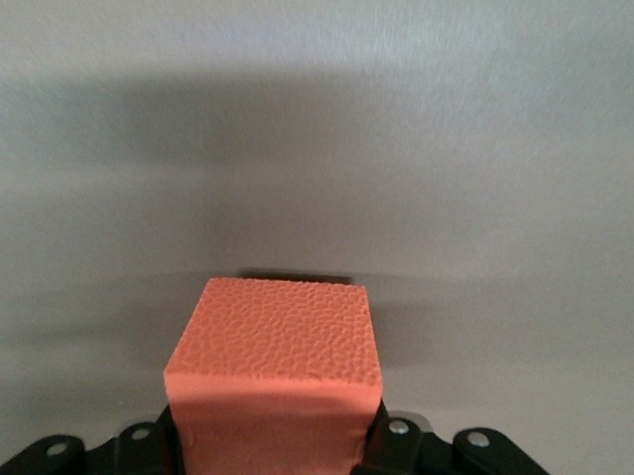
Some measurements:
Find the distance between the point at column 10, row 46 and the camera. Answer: Roughly 142 millimeters.
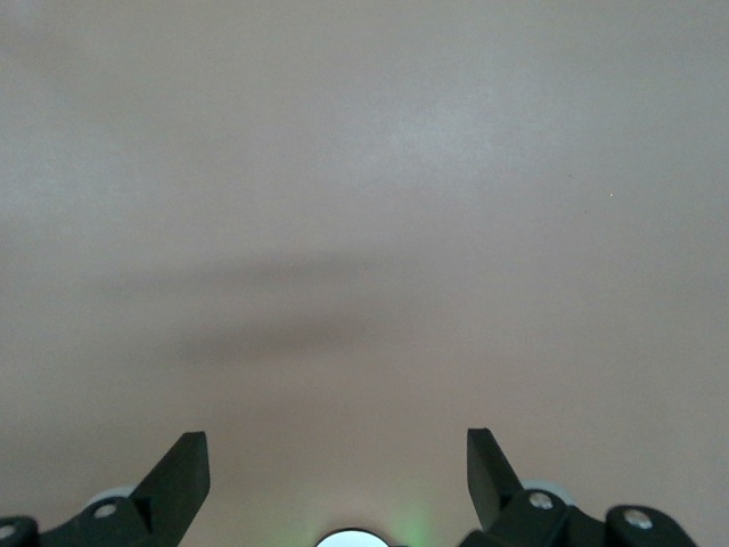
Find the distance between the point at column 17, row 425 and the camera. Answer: Roughly 697 millimeters.
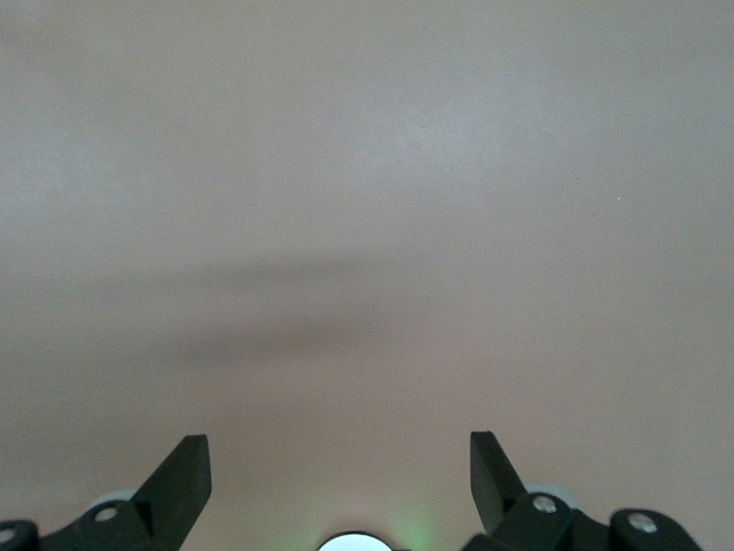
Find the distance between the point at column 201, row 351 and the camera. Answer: Roughly 668 millimeters.
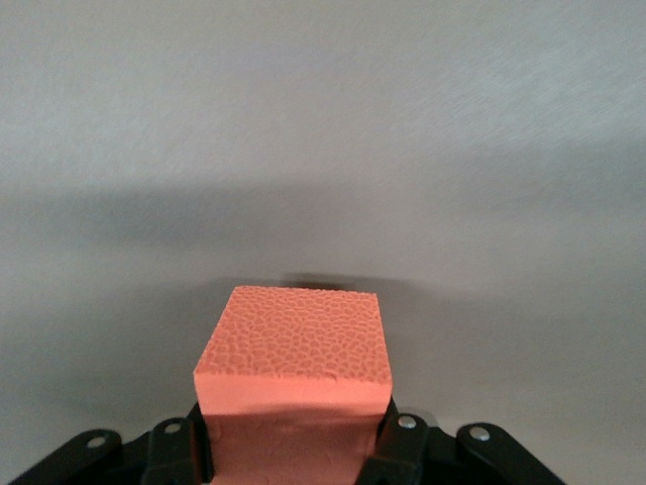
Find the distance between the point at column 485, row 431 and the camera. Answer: Roughly 106 millimeters.
